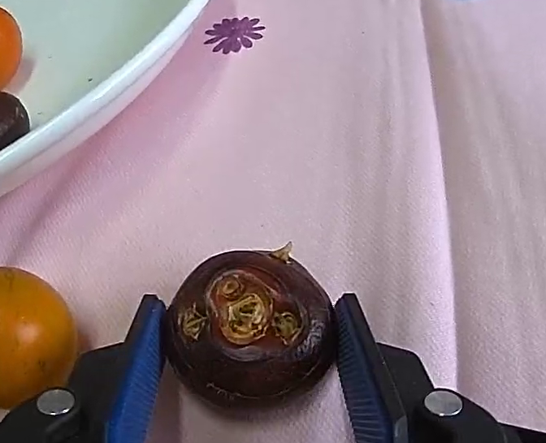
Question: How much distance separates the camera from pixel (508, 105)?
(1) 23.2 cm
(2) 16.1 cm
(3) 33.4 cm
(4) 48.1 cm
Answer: (2) 16.1 cm

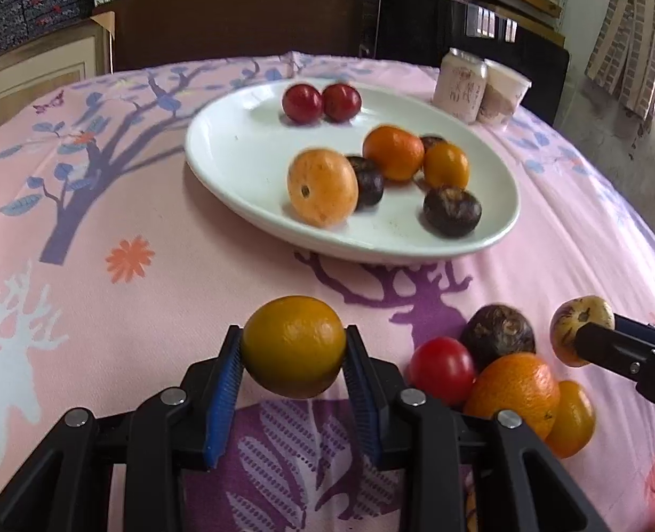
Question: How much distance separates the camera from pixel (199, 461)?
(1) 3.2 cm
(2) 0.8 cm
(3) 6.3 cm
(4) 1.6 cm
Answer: (3) 6.3 cm

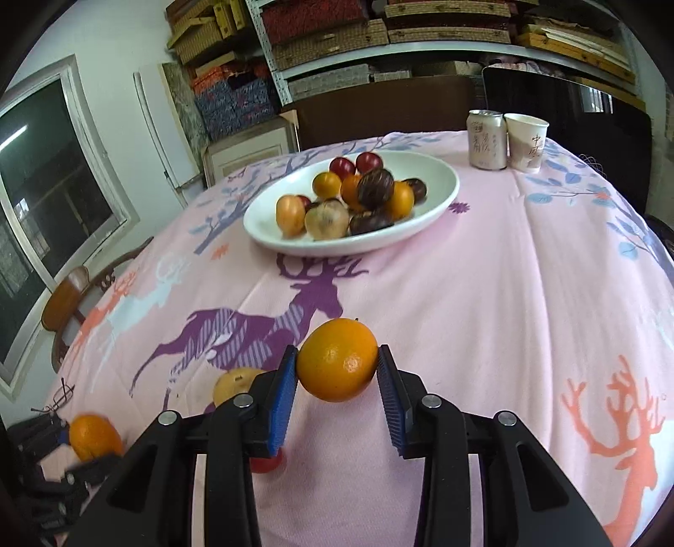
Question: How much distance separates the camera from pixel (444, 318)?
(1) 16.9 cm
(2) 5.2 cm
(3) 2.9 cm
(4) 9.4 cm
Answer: (1) 16.9 cm

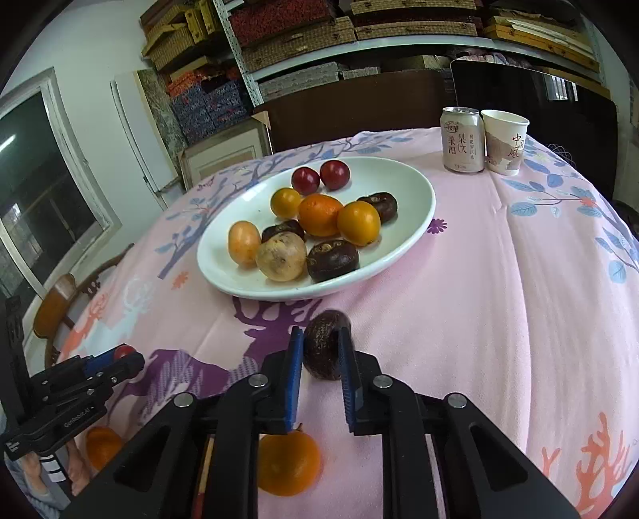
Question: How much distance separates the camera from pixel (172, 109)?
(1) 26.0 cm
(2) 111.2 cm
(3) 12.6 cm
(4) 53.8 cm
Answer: (2) 111.2 cm

